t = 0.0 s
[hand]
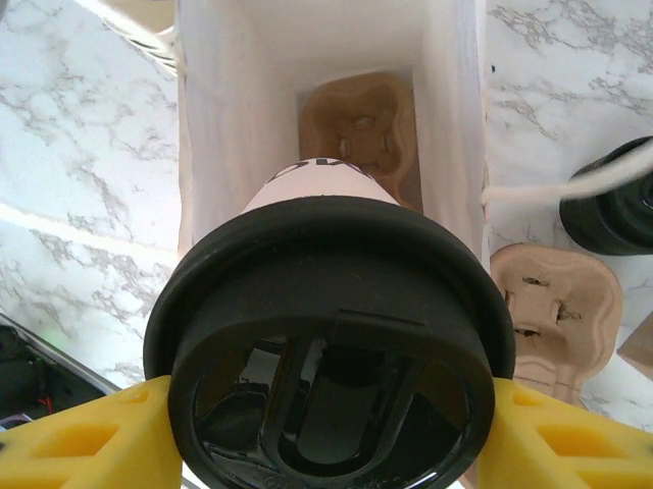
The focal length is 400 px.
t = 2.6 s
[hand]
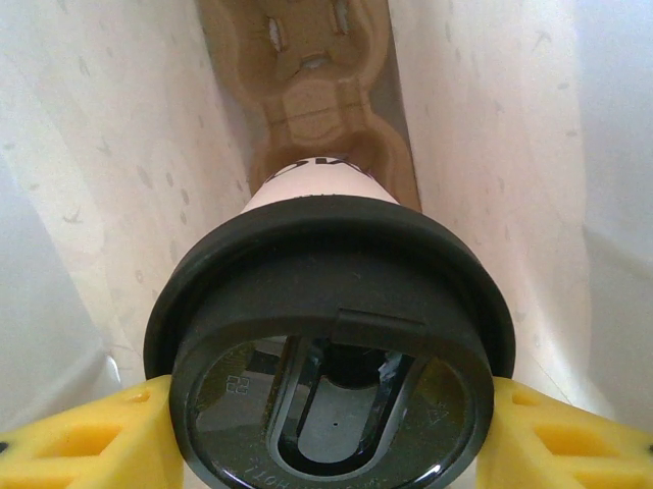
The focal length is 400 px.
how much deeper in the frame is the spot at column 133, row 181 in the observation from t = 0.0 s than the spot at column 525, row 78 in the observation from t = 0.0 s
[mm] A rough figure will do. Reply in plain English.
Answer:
My estimate is 80 mm.
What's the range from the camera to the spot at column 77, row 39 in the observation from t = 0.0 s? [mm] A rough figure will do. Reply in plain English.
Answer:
I'd estimate 480 mm.
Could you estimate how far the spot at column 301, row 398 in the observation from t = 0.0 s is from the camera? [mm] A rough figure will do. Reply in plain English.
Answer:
Its depth is about 80 mm.
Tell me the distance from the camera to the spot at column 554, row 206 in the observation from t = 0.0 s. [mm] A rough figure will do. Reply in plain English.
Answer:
I'd say 376 mm.
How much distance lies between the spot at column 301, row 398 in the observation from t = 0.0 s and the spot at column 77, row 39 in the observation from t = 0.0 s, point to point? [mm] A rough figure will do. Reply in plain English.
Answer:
About 572 mm.
